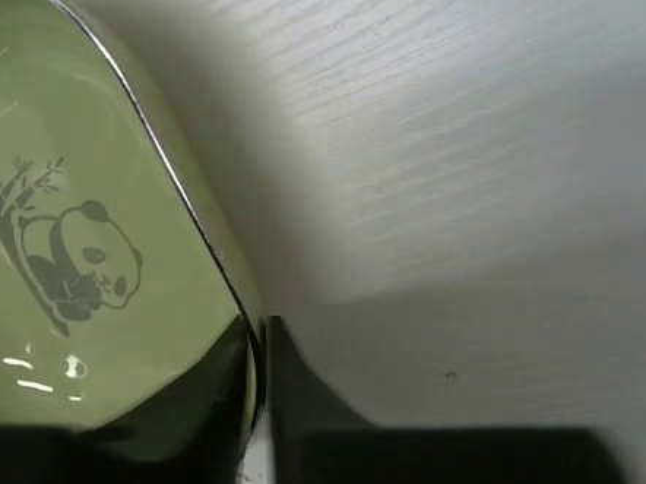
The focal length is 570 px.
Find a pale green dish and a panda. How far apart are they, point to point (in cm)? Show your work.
Pale green dish: at (25, 253), depth ≈ 17.9 cm
Panda: at (84, 263), depth ≈ 17.3 cm
Difference across the image ≈ 2.1 cm
Depth difference = 17.9 - 17.3 = 0.6 cm
Distance = sqrt(difference across the image^2 + depth difference^2) = sqrt(2.1^2 + 0.6^2) = 2.2 cm
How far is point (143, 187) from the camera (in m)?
0.157
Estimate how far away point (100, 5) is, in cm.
14.5
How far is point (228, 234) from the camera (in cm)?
15.4
